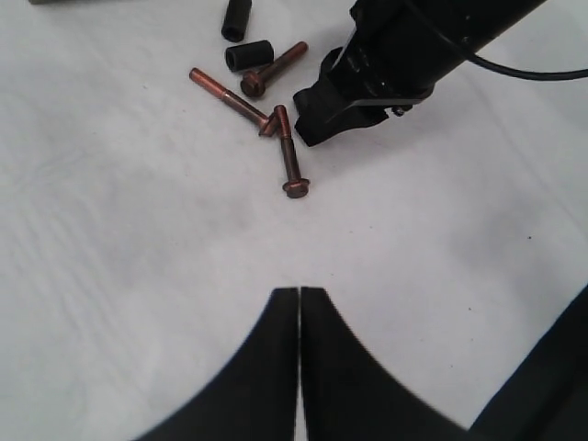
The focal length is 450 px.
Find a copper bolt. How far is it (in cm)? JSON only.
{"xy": [268, 124], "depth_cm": 34.0}
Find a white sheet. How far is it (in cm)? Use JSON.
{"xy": [152, 231], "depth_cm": 30.1}
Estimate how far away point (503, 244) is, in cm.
40.6
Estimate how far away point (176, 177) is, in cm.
31.7
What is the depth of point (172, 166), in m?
0.317
